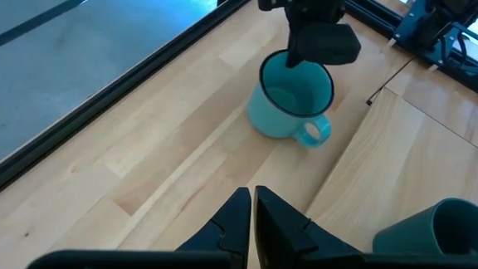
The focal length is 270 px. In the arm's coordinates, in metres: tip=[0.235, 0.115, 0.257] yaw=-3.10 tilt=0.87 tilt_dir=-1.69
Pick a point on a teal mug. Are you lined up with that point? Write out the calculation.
Teal mug: at (293, 95)
Spot straight below the gripper: (198, 268)
Offset right in the image ~ 0.136 m
Offset up in the image ~ 0.258 m
Image right, in the arm's axes = (cos(yaw), sin(yaw)) = (cos(-3.10), sin(-3.10)) = (-0.999, -0.042)
Image up, in the arm's axes = (-sin(yaw), cos(yaw)) = (0.042, -0.999)
Move = offset right * image right + offset up * image up = 0.136 * (-0.999, -0.042) + 0.258 * (0.042, -0.999) = (-0.125, -0.263) m
Target = tip + move = (0.235, 0.115) + (-0.125, -0.263) = (0.110, -0.148) m
Distance to move = sqrt((-0.125)**2 + (-0.263)**2) = 0.291 m
Lined up (within 0.02 m)? 0.291 >= 0.02, so no
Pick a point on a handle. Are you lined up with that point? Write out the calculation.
Handle: at (320, 121)
Spot straight below the gripper: (198, 268)
Offset right in the image ~ 0.157 m
Offset up in the image ~ 0.187 m
Image right, in the arm's axes = (cos(yaw), sin(yaw)) = (cos(-3.10), sin(-3.10)) = (-0.999, -0.042)
Image up, in the arm's axes = (-sin(yaw), cos(yaw)) = (0.042, -0.999)
Move = offset right * image right + offset up * image up = 0.157 * (-0.999, -0.042) + 0.187 * (0.042, -0.999) = (-0.149, -0.193) m
Target = tip + move = (0.235, 0.115) + (-0.149, -0.193) = (0.086, -0.078) m
Distance to move = sqrt((-0.149)**2 + (-0.193)**2) = 0.244 m
Lined up (within 0.02 m)? 0.244 >= 0.02, so no
